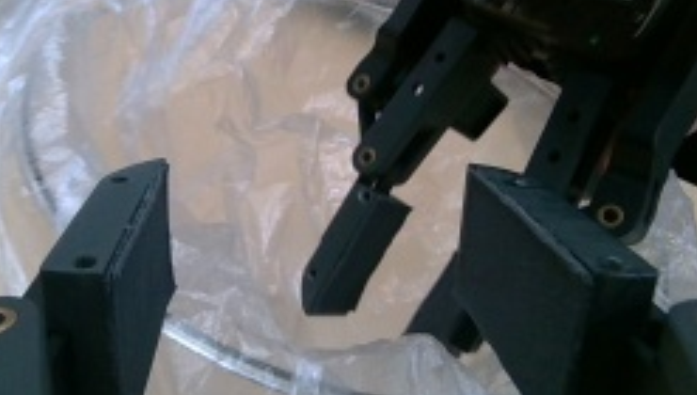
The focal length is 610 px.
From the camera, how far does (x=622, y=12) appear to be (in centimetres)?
14.6

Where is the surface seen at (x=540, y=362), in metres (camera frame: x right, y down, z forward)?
(0.025, 0.022, 0.088)

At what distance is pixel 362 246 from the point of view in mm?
185

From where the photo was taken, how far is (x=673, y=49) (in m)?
0.143

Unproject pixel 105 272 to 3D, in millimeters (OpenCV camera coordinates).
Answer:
(-29, 9, 71)

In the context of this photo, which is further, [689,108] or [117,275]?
[689,108]

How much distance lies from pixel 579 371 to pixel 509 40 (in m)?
0.111

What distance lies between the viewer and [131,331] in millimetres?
79

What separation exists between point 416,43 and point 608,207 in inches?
2.85

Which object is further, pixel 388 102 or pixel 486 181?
pixel 388 102

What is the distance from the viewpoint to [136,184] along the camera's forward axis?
3.91 inches

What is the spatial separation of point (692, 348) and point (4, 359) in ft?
0.239

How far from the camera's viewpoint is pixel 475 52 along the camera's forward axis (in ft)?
0.580

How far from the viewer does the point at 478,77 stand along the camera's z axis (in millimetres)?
184

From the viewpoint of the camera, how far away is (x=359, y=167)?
184mm

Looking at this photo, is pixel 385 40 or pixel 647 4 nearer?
pixel 647 4

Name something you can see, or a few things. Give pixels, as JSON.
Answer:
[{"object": "clear round bowl", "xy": [227, 136]}]

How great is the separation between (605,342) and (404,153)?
0.111 meters
